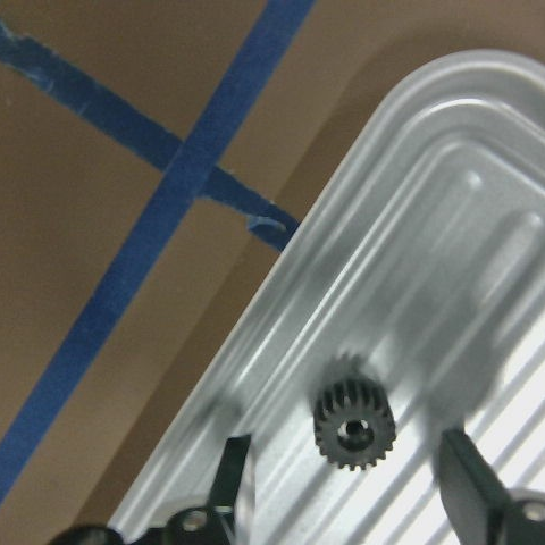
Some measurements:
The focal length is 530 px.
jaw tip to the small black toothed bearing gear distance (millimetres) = 27
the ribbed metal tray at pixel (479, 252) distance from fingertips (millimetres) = 74
